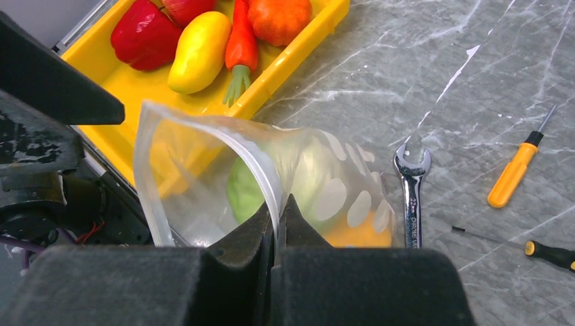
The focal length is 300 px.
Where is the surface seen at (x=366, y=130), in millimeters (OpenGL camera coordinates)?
(93, 39, -370)

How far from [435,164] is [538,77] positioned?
0.558 ft

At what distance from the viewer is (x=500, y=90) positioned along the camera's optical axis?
1.182 ft

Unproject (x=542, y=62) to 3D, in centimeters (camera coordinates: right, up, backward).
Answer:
(31.1, 12.3, -36.2)

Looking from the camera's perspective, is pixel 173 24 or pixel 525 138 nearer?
pixel 525 138

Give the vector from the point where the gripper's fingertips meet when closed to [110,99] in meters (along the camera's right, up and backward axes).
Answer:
(-0.104, 0.056, -0.026)

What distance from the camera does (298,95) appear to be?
0.394m

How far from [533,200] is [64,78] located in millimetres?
440

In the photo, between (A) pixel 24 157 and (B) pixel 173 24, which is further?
(B) pixel 173 24

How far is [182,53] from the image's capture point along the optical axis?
1.223 ft

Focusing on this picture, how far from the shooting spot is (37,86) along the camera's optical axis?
6.35 inches

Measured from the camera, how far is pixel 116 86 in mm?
433

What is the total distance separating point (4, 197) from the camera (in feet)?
0.842

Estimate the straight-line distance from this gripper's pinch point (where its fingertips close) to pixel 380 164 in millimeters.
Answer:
237

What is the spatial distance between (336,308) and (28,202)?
34.1cm

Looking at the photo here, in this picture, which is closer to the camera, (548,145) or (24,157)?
(24,157)

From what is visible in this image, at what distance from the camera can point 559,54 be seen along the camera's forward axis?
0.362 meters

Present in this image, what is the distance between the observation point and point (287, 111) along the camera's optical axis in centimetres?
39.0

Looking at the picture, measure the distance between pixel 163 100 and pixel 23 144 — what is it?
33.5cm

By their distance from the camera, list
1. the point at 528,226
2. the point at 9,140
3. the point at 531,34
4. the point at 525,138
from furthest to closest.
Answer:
1. the point at 531,34
2. the point at 525,138
3. the point at 528,226
4. the point at 9,140

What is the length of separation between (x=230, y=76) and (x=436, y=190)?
0.303m

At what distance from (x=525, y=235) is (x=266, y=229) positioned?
0.350 metres

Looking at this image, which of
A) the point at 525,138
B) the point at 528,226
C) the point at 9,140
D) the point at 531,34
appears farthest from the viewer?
the point at 531,34

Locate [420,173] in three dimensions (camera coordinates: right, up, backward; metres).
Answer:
(0.150, -0.014, -0.344)

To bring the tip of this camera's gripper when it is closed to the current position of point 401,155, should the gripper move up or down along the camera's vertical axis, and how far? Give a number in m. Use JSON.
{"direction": "up", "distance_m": 0.026}

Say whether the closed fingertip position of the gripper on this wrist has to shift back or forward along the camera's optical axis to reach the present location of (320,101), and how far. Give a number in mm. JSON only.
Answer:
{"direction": "forward", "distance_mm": 238}

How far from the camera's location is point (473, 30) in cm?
38.5
